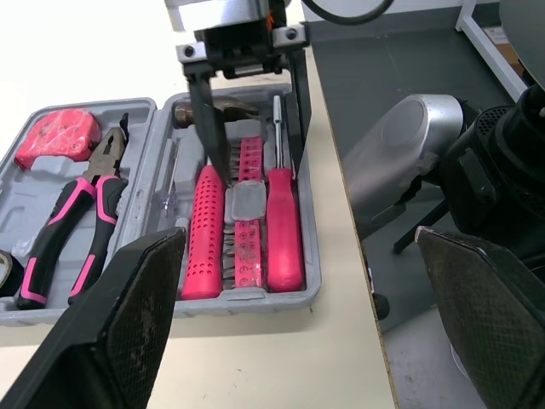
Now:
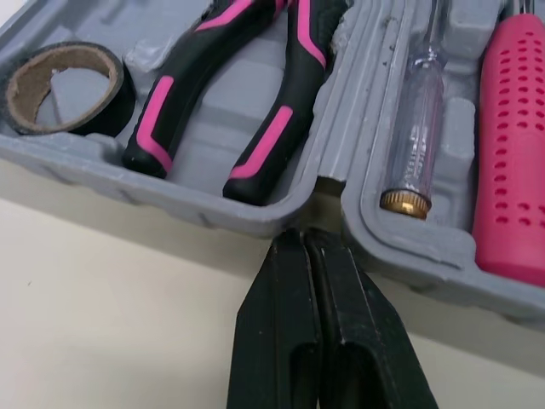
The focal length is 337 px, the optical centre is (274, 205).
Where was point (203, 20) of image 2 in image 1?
[51, 217]
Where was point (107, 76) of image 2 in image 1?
[4, 264]
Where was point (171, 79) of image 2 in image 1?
[35, 258]
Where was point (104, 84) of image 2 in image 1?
[3, 269]
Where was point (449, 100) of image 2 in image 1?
[176, 221]
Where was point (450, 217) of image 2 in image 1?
[182, 277]
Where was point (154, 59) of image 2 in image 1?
[27, 248]
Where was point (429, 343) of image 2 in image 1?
[174, 339]
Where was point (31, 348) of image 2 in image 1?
out of view
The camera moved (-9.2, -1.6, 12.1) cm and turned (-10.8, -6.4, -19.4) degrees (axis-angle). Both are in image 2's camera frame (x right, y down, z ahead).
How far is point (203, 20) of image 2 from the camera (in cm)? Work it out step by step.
Match in image 1: (51, 217)
Lens distortion: small
With the camera's turn undone = (51, 217) rotated by (10.8, 6.4, 19.4) degrees = (114, 89)
Disparity in x = 114 − 203 = -89 px
Pixels from centre = 114 − 274 = -160 px
Depth = (focal length × move right − pixels from centre × move ahead) / disparity = (337 × (-9.2) − (-160) × 12.1) / (-89) = (-3100.4 − (-1936)) / (-89) = -1164.4 / (-89) = 13.1 cm
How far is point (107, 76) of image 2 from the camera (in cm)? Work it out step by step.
Match in image 1: (4, 264)
Lens distortion: small
With the camera's turn undone = (4, 264) rotated by (10.8, 6.4, 19.4) degrees = (65, 119)
Disparity in y = 119 − 76 = 43 px
Pixels from centre = 119 − 205 = -86 px
Depth = (focal length × move down − pixels from centre × move ahead) / disparity = (337 × (-1.6) − (-86) × 12.1) / 43 = (-539.2 − (-1040.6)) / 43 = 501.4 / 43 = 11.7 cm
